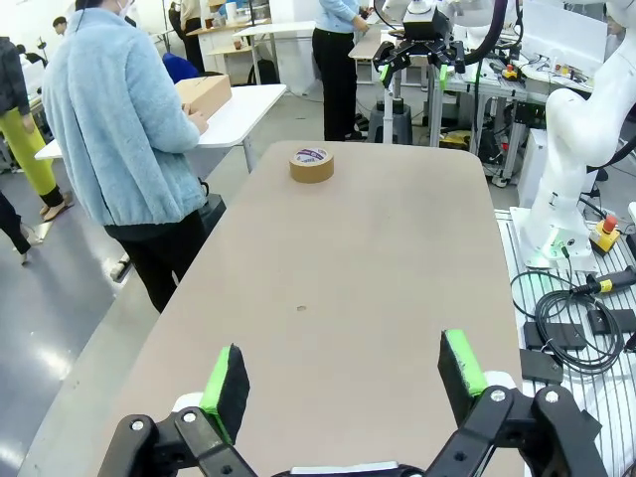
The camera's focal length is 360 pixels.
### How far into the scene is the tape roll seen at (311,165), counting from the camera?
84.3 cm

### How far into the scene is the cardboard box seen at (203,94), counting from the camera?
121.8 cm

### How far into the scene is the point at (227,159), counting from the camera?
289.8 cm

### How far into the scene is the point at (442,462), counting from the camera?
7.1 cm

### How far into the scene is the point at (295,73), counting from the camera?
369.3 cm

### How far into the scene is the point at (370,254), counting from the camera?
66.2 cm

